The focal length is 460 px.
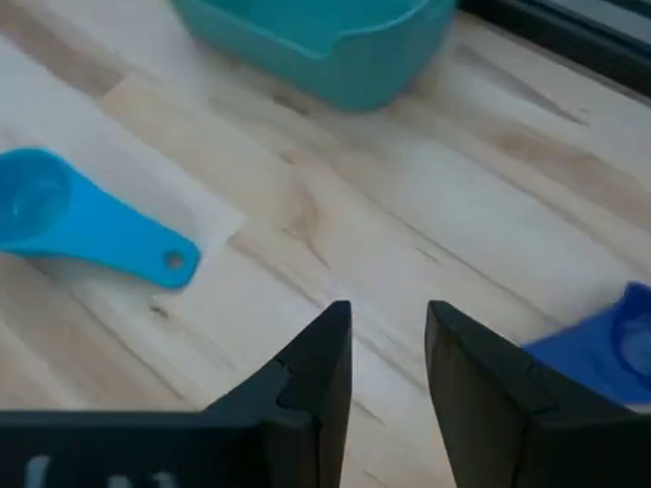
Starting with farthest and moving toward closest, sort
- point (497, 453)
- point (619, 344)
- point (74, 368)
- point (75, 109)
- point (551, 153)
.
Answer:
point (75, 109)
point (551, 153)
point (74, 368)
point (619, 344)
point (497, 453)

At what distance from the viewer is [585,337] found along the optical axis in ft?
0.70

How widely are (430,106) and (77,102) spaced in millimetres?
245

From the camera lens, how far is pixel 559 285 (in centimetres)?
24.5

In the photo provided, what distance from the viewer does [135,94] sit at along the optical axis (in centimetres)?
32.4

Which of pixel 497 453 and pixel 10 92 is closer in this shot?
pixel 497 453

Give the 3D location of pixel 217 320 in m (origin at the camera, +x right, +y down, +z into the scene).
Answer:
(-0.059, 0.042, 0.252)

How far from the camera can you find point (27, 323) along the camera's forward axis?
260mm

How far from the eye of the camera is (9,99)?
33.1cm

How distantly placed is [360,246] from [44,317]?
0.595 ft

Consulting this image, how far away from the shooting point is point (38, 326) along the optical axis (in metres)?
0.26

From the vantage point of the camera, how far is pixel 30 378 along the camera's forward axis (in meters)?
0.25

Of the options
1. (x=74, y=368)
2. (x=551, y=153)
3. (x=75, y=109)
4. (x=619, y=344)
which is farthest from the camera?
(x=75, y=109)

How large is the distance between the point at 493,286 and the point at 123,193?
0.752 feet

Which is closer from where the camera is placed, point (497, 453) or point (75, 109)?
point (497, 453)

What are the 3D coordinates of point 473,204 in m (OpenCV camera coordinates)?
(0.089, -0.024, 0.269)

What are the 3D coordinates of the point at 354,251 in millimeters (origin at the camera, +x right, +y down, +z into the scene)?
(17, 4, 263)

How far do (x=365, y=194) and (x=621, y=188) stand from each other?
155 millimetres

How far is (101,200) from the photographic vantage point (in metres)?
0.26

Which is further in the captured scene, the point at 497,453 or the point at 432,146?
the point at 432,146

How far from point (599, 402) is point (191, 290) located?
230mm

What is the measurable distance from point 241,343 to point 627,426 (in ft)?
0.73

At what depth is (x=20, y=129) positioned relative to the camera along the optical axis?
31.9cm
